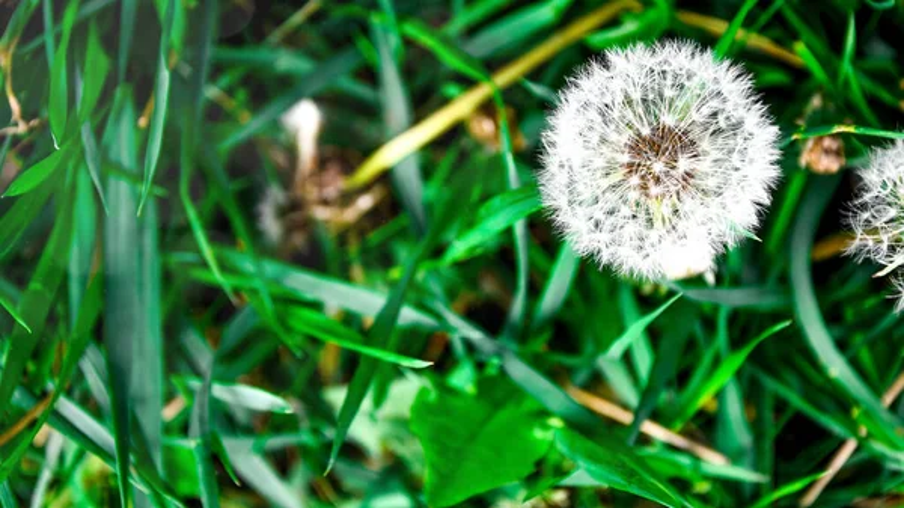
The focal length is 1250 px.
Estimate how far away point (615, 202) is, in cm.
22.6
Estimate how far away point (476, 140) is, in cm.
29.1
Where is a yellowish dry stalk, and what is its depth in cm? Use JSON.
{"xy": [645, 427], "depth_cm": 26.6}
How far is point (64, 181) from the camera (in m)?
0.264
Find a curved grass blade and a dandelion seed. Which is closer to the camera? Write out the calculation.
Curved grass blade: pixel (814, 312), depth ≈ 25.4 cm
Dandelion seed: pixel (657, 160), depth ≈ 22.3 cm
Comparison: 22.3 < 25.4
Answer: dandelion seed
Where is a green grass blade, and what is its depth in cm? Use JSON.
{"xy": [318, 288], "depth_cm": 27.1}
